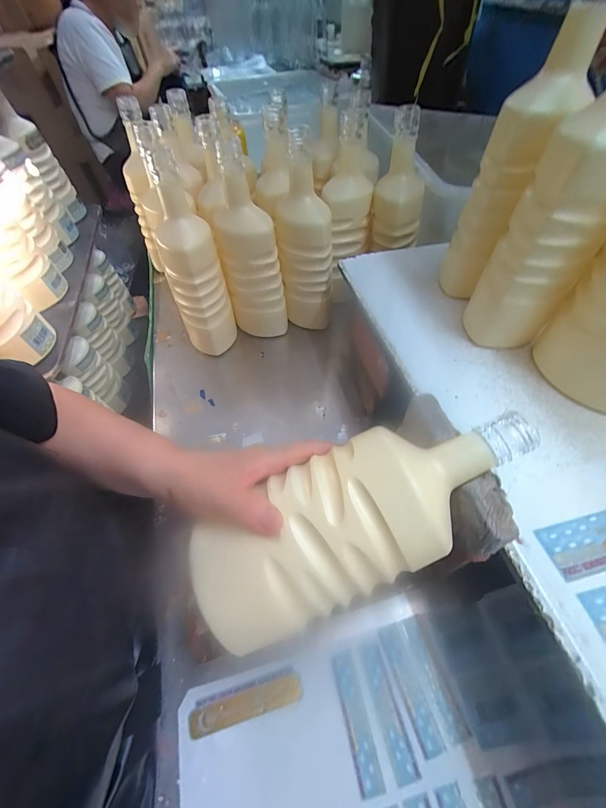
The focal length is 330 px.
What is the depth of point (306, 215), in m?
0.43
